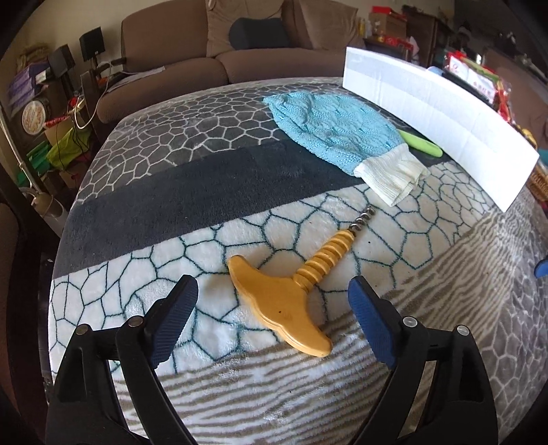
1. When you look at this photo, can you tell me which of the two, the surface at [386, 70] or the surface at [201, 54], is positioned farther away from the camera that took it?
The surface at [201, 54].
2. Tell me how far into the scene the surface at [241, 175] sits, measured from the camera.
Its depth is about 7.3 in.
3. what is distance of the surface at [160, 218] to the camera
6.1 in, roughly.
4. Give me the direct distance from the surface at [160, 218] to the surface at [241, 175].
Roughly 3.2 in in a straight line.
5. Does the surface at [307, 237] appear closer to the camera than the surface at [358, 168] in this picture? Reply YES or NO.
YES
6. Quick one: depth of the surface at [122, 278]?
Somewhere near 4.8 in.
